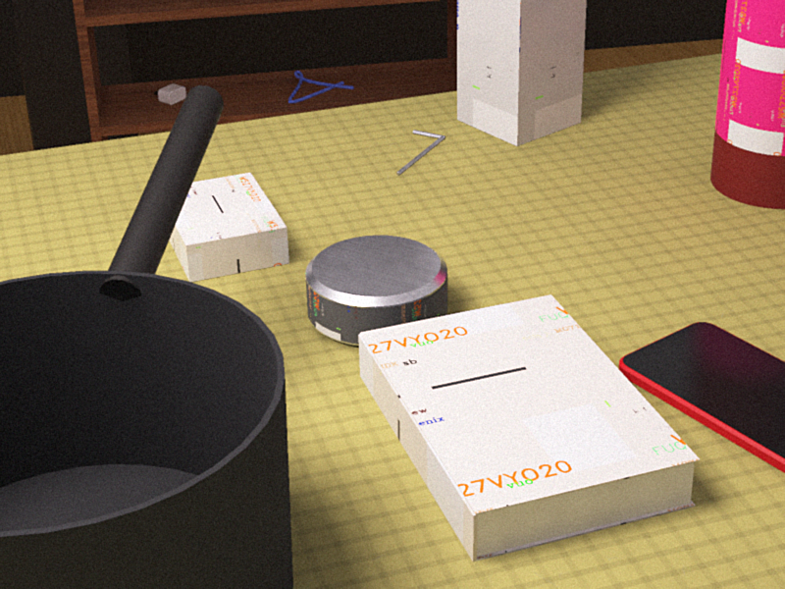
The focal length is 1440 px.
Q1. What is the depth value of the can at [374, 286]? Roughly is fine.
A1. 838 millimetres.

Q2. Camera-to-spot at [727, 31] range? Roughly is fine.
A2. 968 millimetres.

Q3. The hex key at [425, 151] and the box at [229, 230]: which is further from the camera?
A3. The hex key.

Q4. What distance separates the book at [523, 426] from the camera? Roughly is fine.
A4. 723 millimetres.

Q5. How far off is the spot at [705, 68] from the can at [374, 286]? Roughly is fine.
A5. 509 millimetres.

Q6. Less than 500 millimetres from the camera: is that where the spot at [390, 237] is? Yes or no?
A6. No.

Q7. What distance separates the spot at [705, 68] from the camera? Roughly is fine.
A7. 1223 millimetres.

Q8. Which is nearest the camera out of the spot at [723, 13] and the spot at [387, 283]?
A8. The spot at [387, 283].

